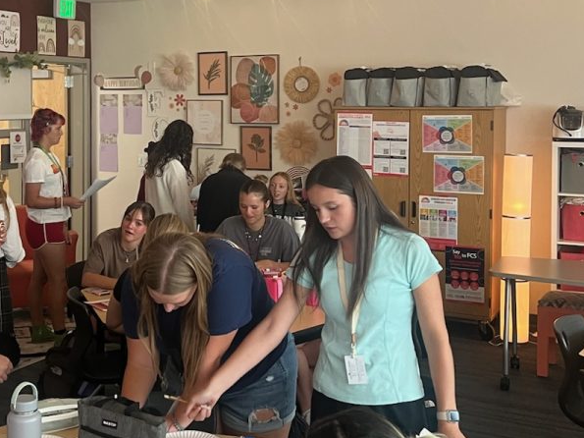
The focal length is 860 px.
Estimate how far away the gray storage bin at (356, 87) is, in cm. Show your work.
Edge pixels: (355, 68), (354, 107)
Actual size ≈ 35.9 cm
Size in the image = √((355 − 354)² + (107 − 68)²) = 39 px
Depth = focal length × actual size / size in the image = 860 × 35.9 / 39 = 791.6 cm
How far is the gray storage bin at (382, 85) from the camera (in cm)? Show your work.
Edge pixels: (381, 68), (377, 107)
Actual size ≈ 35.3 cm
Size in the image = √((381 − 377)² + (107 − 68)²) = 39 px
Depth = focal length × actual size / size in the image = 860 × 35.3 / 39 = 778.4 cm
